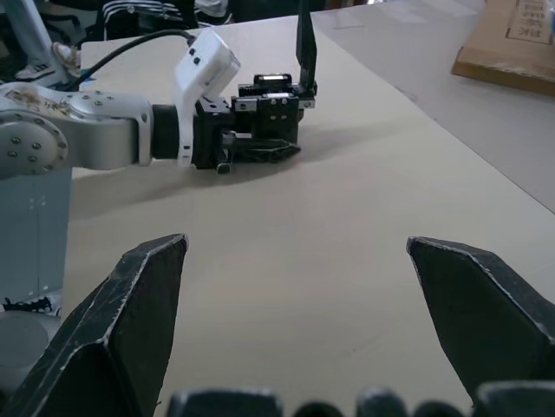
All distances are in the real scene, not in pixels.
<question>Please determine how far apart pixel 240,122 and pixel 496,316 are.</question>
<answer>It comes to 27.5 cm.</answer>
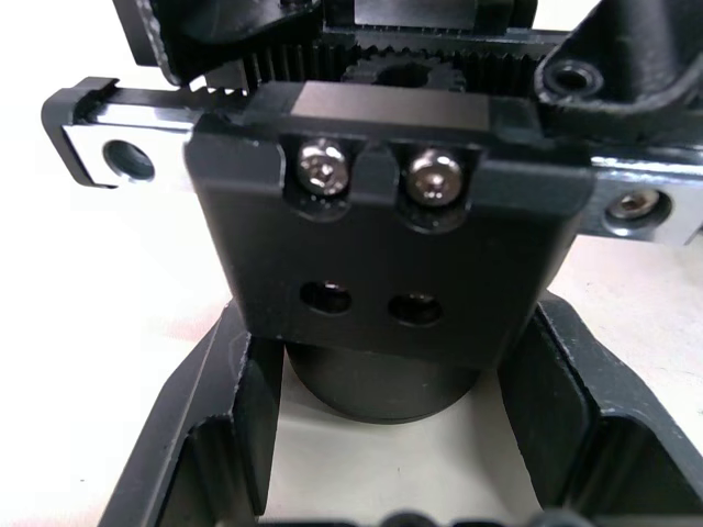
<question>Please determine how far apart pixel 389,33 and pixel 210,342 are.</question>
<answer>It comes to 5.5 cm.</answer>
